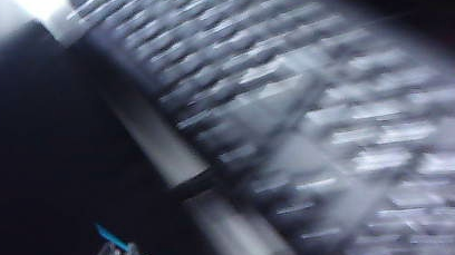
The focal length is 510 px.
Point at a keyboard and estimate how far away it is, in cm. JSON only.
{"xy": [332, 123], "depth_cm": 31.7}
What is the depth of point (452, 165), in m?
0.27
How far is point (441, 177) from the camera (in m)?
0.27
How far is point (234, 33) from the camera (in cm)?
39.3
